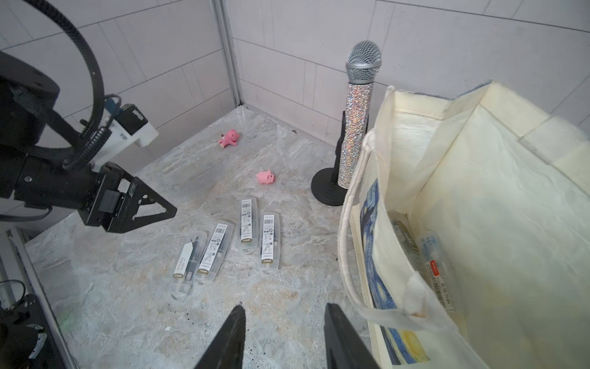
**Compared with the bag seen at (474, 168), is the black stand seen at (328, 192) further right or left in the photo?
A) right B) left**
B

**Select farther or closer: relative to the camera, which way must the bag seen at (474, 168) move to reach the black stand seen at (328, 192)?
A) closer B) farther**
B

